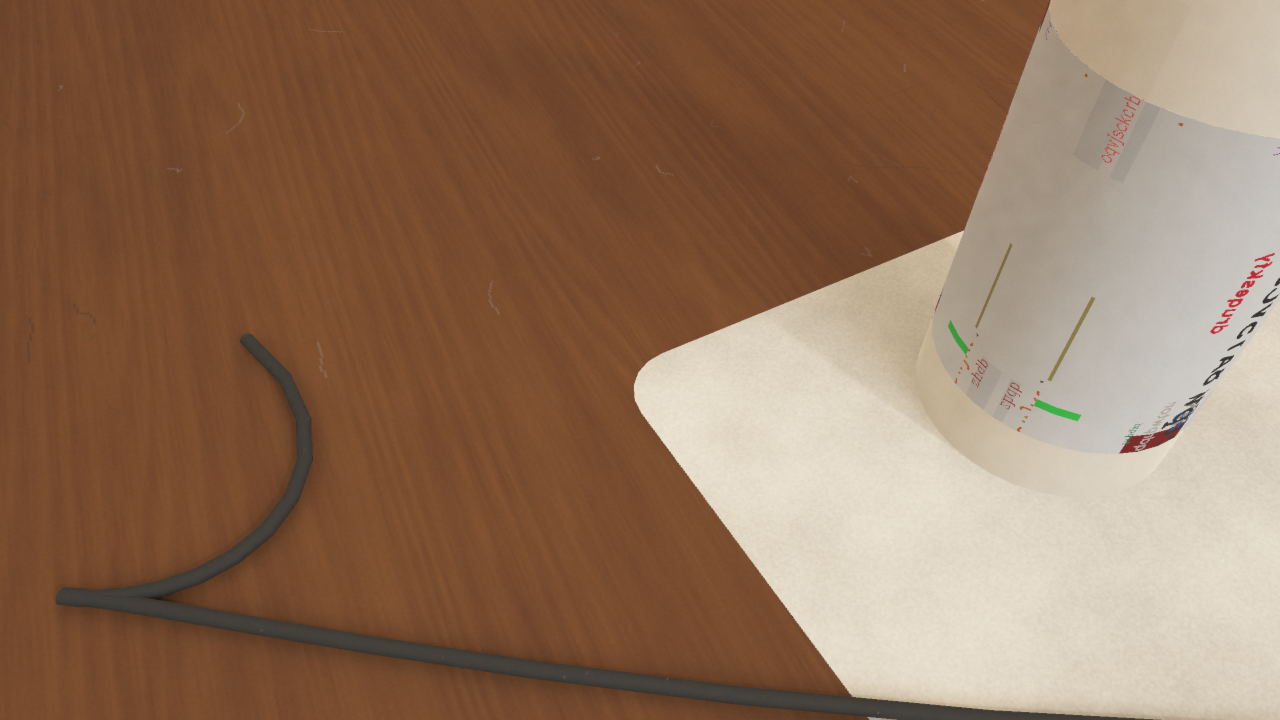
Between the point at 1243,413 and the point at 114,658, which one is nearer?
the point at 114,658

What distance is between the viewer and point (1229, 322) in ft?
0.534

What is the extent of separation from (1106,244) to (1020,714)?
0.264 ft

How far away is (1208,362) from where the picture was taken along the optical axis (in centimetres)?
17.1

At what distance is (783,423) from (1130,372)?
0.226 feet

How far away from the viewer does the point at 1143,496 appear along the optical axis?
20.1 cm

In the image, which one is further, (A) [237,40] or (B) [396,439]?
(A) [237,40]

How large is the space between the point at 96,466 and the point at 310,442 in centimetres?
4.3

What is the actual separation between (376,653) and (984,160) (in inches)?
8.42

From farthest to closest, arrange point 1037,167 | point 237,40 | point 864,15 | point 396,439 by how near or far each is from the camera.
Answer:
point 864,15 > point 237,40 > point 396,439 > point 1037,167

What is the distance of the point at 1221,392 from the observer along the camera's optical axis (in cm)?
22.1

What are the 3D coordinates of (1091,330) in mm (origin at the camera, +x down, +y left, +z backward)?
(-5, -79, -168)

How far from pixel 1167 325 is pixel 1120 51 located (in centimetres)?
4.9

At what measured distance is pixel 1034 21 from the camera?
0.337 m

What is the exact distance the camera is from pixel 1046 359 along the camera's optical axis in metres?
0.177

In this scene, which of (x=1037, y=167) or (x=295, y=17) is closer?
(x=1037, y=167)

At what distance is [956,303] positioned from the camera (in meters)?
0.194

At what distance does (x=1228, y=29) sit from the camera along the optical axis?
0.128 meters

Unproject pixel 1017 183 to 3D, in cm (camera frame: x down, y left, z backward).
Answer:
(-3.1, -6.6, -16.8)

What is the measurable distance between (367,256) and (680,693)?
13.6cm

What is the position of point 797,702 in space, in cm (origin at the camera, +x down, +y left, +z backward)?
(5.9, -2.7, -16.5)

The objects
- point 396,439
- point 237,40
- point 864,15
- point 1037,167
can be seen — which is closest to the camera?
point 1037,167

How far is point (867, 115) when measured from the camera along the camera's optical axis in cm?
29.3
